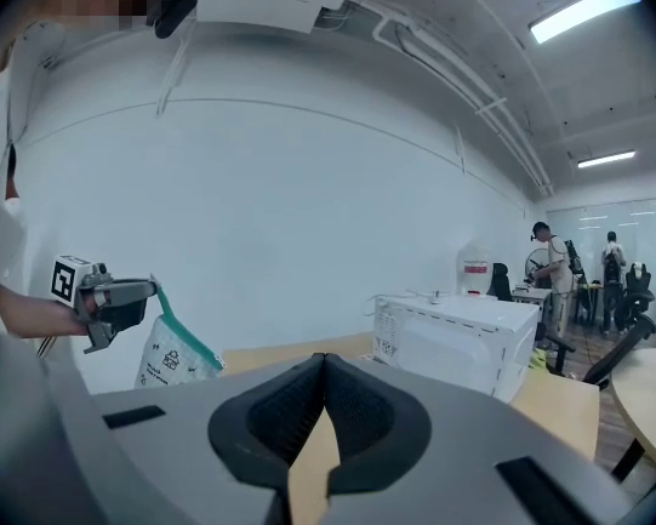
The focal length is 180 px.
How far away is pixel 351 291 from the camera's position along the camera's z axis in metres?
1.092

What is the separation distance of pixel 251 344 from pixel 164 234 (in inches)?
28.90

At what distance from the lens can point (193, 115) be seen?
29.99 inches

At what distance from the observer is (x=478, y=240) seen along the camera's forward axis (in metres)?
1.369

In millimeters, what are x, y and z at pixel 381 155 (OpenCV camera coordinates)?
(388, -776, 1198)

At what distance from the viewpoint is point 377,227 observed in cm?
116.8

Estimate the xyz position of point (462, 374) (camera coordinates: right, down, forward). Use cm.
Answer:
(29.9, 24.6, 31.4)

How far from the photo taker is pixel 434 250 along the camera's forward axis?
1.369m

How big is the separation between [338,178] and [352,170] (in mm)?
125

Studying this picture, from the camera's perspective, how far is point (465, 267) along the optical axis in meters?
1.418

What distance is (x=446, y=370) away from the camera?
0.352 m

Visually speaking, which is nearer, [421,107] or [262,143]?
[262,143]

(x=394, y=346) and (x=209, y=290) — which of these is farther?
(x=209, y=290)

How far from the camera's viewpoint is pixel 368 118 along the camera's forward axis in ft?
3.846

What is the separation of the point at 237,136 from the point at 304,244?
74.7 centimetres

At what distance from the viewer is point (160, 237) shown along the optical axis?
0.730 meters

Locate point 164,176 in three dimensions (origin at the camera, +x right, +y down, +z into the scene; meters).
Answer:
(-0.868, -0.463, 0.726)

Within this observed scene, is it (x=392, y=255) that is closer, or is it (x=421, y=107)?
(x=392, y=255)

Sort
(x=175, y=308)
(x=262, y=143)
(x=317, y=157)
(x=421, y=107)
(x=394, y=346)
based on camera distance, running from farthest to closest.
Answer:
(x=421, y=107) > (x=317, y=157) > (x=262, y=143) > (x=175, y=308) > (x=394, y=346)

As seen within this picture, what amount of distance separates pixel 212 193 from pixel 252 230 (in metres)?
0.296

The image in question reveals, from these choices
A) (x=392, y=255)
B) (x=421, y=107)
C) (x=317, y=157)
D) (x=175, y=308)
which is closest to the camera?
(x=175, y=308)

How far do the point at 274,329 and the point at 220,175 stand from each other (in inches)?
34.58

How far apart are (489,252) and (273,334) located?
5.869 feet
